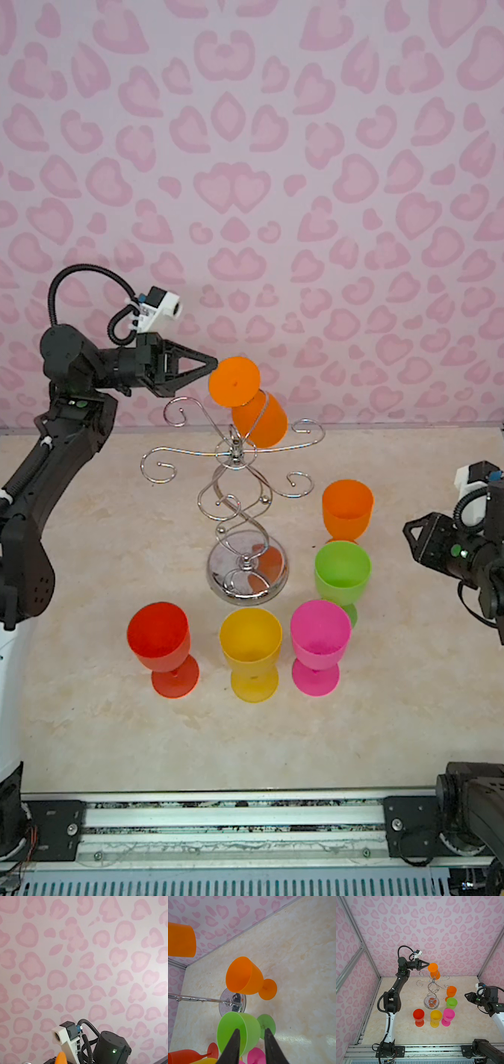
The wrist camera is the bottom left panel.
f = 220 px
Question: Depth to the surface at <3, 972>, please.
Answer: 27.7 in.

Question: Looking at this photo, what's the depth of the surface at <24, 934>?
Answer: 26.9 in.

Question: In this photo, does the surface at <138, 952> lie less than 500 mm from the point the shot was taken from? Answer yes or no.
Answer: No.

